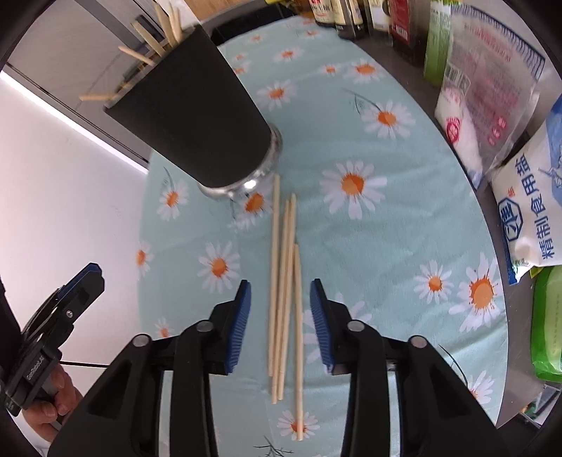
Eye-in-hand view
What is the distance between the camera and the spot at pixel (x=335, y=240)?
Its depth is about 18.1 cm.

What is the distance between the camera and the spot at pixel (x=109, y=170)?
Its depth is about 114.6 cm.

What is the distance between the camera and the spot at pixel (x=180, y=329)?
Its depth is about 21.2 cm.

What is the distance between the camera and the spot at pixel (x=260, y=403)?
Its depth is about 15.9 cm.

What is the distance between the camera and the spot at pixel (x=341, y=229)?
Its depth is about 18.2 cm.

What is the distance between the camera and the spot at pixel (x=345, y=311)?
Its depth is about 8.8 cm.

